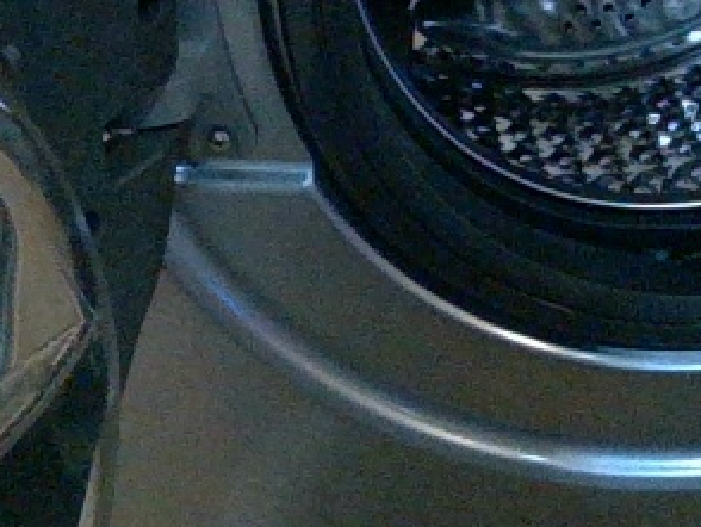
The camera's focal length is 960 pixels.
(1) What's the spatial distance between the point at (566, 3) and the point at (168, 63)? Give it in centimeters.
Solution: about 50.7 centimeters
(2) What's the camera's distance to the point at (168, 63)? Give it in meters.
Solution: about 0.326 meters
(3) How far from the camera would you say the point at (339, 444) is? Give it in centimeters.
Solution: about 47.7 centimeters
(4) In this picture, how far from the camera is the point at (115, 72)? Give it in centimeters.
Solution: about 29.4 centimeters
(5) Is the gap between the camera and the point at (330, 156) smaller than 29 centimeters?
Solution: no
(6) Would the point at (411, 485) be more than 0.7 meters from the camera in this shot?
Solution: no
